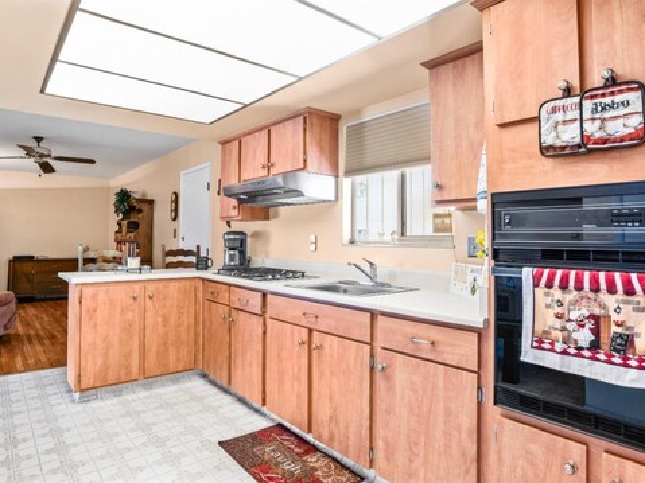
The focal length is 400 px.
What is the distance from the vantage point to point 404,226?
279cm

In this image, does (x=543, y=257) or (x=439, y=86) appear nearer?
(x=543, y=257)

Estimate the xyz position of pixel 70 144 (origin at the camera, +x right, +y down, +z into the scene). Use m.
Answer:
(-3.40, -1.31, 5.22)

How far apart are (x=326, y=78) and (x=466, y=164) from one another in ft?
3.29

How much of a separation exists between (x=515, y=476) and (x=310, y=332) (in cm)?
116

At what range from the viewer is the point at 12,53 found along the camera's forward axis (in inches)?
83.4

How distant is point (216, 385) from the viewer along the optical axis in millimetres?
3209

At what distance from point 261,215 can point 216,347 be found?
4.20ft

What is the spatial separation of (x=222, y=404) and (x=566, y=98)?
2.68m

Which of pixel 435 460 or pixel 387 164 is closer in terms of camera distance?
pixel 435 460

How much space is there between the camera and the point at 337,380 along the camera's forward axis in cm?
212

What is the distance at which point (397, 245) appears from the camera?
2.72 meters

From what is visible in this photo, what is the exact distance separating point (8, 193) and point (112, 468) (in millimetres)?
7530

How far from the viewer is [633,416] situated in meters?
1.22

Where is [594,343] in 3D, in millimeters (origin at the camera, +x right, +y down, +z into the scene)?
(805, 305, 1263)

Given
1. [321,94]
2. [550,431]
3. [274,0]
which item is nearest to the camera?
[550,431]

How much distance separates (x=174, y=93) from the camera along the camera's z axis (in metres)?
2.70

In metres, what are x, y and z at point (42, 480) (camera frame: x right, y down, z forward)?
(-1.37, 1.17, 1.88)

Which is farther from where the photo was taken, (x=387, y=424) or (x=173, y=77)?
(x=173, y=77)

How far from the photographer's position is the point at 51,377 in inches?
130

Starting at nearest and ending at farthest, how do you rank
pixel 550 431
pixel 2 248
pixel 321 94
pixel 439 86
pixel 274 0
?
pixel 550 431
pixel 274 0
pixel 439 86
pixel 321 94
pixel 2 248

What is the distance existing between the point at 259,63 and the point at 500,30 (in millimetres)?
1253

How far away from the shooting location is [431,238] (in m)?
2.60
